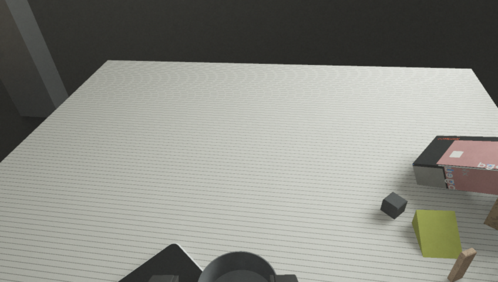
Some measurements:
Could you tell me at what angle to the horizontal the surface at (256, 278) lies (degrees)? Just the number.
0

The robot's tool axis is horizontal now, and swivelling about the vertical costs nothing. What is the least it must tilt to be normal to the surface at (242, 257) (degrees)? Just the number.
3

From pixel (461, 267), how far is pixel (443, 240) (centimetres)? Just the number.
5.3

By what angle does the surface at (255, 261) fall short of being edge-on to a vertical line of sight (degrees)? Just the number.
3

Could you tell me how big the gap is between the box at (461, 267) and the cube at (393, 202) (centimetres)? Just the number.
8.9

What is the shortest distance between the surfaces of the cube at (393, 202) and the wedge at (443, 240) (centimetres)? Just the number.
1.6

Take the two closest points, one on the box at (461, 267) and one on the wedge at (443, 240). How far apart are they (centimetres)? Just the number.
1.9

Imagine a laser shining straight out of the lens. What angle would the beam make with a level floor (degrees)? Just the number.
38

